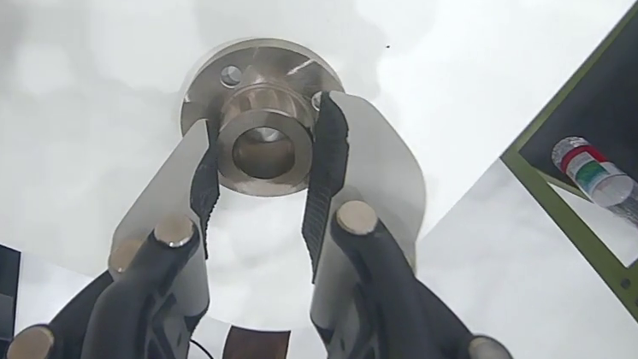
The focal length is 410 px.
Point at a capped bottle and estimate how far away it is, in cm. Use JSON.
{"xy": [602, 185], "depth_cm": 61.3}
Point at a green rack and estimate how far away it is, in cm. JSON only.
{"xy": [593, 248], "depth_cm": 47.6}
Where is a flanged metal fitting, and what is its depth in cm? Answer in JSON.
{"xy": [251, 73], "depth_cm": 12.5}
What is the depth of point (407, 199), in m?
0.097
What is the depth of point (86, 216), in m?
0.166
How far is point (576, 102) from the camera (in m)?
0.652
